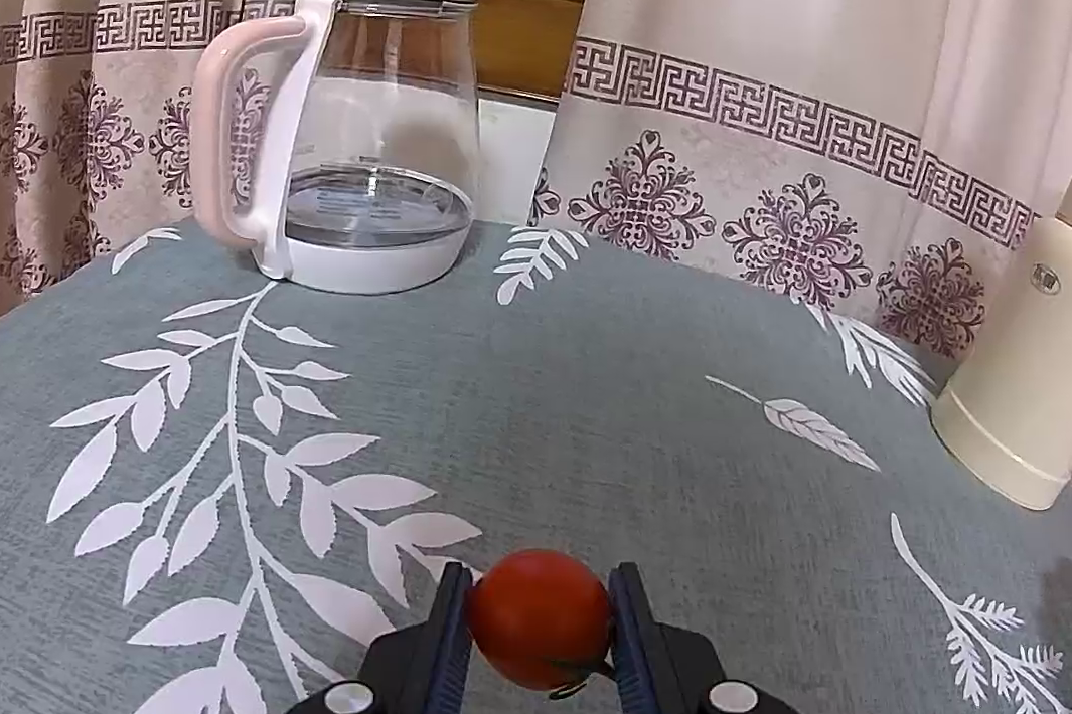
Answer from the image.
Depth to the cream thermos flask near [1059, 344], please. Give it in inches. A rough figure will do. 11
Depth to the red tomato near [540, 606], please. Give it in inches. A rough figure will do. 4
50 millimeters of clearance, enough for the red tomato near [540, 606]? Yep.
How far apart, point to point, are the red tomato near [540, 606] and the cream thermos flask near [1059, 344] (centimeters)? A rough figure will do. 39
